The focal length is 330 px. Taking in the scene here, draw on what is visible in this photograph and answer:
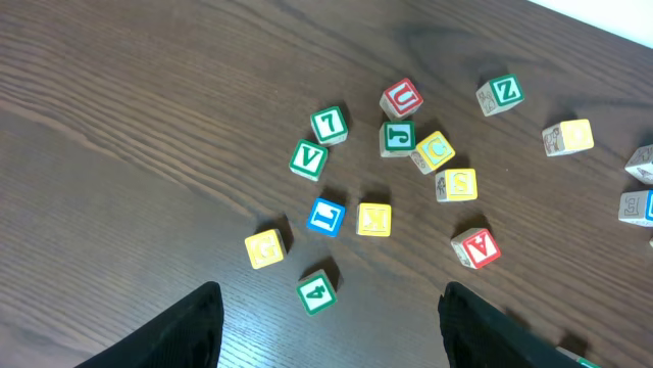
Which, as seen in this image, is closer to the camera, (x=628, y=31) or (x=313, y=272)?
(x=313, y=272)

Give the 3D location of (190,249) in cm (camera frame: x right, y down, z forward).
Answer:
(-14.3, 6.7, 34.0)

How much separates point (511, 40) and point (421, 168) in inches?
7.27

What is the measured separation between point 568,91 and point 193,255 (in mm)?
443

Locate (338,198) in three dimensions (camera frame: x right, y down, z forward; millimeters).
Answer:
(10, 15, 348)

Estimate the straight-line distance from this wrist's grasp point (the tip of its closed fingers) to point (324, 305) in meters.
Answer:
0.225

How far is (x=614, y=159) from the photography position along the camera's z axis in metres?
0.356

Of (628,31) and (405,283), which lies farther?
(628,31)

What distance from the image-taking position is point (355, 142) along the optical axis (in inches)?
13.99

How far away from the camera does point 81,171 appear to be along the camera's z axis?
0.349 metres

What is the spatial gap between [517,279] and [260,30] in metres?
0.385

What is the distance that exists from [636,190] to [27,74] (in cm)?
67.4

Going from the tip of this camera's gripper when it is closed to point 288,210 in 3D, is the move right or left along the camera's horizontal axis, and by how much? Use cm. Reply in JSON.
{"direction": "left", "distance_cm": 4.1}

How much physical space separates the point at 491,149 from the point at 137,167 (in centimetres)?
37.9

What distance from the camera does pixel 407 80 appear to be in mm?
333

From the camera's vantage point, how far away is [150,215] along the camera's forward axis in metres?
0.344

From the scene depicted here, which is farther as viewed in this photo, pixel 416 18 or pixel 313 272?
pixel 416 18

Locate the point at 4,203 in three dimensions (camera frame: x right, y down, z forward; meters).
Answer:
(-0.340, 0.021, 0.344)

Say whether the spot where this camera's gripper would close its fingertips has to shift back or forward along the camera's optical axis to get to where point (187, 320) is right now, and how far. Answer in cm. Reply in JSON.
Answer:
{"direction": "back", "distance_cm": 2.2}

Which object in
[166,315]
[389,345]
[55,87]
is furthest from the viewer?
[55,87]

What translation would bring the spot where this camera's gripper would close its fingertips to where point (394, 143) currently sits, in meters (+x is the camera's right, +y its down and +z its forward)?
(0.065, -0.073, 0.230)

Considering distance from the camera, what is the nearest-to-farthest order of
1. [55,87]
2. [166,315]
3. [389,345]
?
[166,315], [389,345], [55,87]

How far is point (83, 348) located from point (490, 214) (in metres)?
0.437

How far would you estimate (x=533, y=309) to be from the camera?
33.6cm

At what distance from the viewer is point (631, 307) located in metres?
0.337

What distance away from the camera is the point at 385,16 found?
37.3 centimetres

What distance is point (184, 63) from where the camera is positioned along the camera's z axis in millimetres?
364
